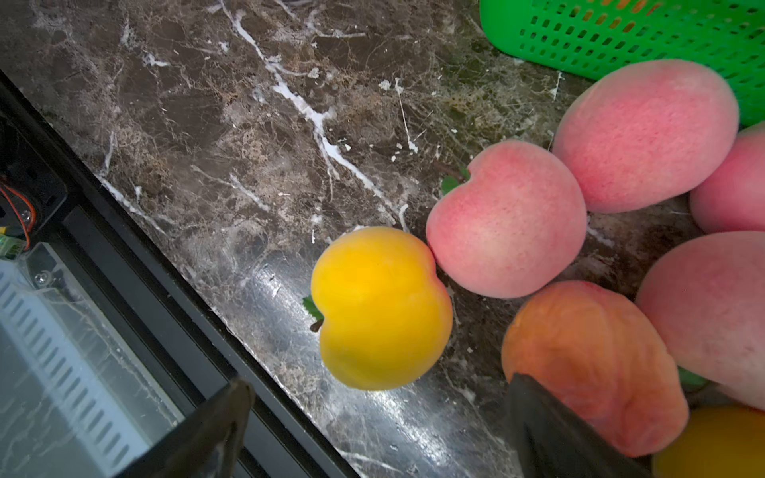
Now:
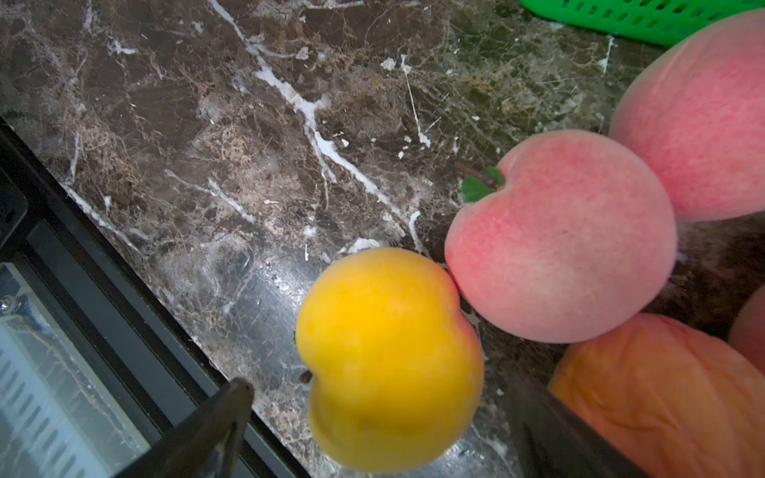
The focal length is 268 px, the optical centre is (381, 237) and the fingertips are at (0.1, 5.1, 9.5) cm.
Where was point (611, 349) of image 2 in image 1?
[546, 301]
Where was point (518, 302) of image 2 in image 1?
[475, 260]
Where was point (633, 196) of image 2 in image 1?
[549, 185]
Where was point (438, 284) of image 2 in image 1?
[420, 252]
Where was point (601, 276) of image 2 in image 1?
[528, 239]
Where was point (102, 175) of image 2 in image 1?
[134, 168]
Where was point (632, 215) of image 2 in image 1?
[548, 198]
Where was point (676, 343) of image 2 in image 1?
[589, 295]
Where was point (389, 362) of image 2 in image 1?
[382, 310]
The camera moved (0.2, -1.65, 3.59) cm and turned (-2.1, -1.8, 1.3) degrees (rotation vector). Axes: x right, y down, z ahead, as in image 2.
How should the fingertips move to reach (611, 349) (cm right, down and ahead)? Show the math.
In image 1: (546, 301)
Lens distortion: small
Corrected for the turn = (546, 301) rotated by (2.1, 1.8, -1.3) degrees = (558, 288)
Parallax in y = 288 - 349 = -61 px
Pixels from centre = 288 - 237 = 51 px
Depth = (focal length * move down - pixels from centre * move ahead) / parallax = (268 * (-1.65) - 51 * 3.59) / (-61) = (-442.2 - 183.09) / (-61) = -625.29 / (-61) = 10.3 cm
Right of the camera ~ 8.9 cm
Down from the camera ~ 4.0 cm
Offset = (right, down, depth) - fingertips = (8.9, 4.0, 10.3) - (0.1, 5.1, 9.5) = (8.8, -1.1, 0.8) cm
Is that point where the fingertips would close? no
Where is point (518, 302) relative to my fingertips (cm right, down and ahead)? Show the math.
In image 1: (475, 260)
Lens distortion: small
Corrected for the turn = (475, 260) rotated by (2.1, 1.8, -1.3) degrees = (485, 248)
Parallax in y = 248 - 302 = -54 px
Pixels from centre = 248 - 237 = 11 px
Depth = (focal length * move down - pixels from centre * move ahead) / parallax = (268 * (-1.65) - 11 * 3.59) / (-54) = (-442.2 - 39.49) / (-54) = -481.69 / (-54) = 8.9 cm
Right of the camera ~ 4.6 cm
Down from the camera ~ 2.0 cm
Offset = (right, down, depth) - fingertips = (4.6, 2.0, 8.9) - (0.1, 5.1, 9.5) = (4.5, -3.1, -0.6) cm
Is that point where the fingertips would close? no
